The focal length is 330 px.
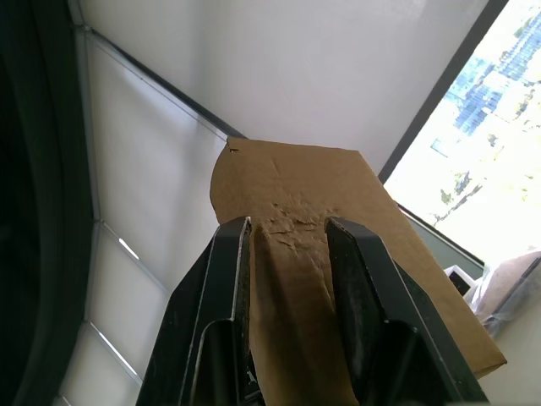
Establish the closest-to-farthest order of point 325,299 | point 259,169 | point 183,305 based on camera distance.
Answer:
point 183,305
point 325,299
point 259,169

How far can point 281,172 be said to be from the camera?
0.132 meters

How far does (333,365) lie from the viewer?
80 millimetres

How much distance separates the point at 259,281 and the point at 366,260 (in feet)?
0.129

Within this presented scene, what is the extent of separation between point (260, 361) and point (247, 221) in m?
0.040

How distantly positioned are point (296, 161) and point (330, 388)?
0.088m

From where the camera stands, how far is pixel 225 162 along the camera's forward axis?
135mm

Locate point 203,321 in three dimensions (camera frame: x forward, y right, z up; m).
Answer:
(0.060, -0.012, -0.022)

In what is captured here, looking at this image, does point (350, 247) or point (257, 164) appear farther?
point (257, 164)

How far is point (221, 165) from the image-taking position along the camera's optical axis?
0.137 m

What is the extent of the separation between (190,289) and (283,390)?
0.037 m

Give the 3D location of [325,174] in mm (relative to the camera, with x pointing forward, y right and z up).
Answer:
(143, 24, 11)

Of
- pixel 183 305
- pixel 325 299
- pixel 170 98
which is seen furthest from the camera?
pixel 170 98

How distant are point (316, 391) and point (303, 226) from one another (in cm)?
5.2

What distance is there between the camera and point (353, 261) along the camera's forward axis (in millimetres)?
75

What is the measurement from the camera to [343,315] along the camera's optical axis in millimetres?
79

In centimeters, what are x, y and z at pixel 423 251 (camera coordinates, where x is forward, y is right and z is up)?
(13.1, 6.1, -2.0)

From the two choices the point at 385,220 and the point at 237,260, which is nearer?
the point at 237,260

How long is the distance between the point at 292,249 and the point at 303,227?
0.012 meters

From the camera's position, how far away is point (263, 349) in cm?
9.3

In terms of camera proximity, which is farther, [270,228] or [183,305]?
[270,228]

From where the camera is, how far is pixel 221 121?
3.238 feet

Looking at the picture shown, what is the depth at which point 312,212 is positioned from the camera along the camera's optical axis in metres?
0.121
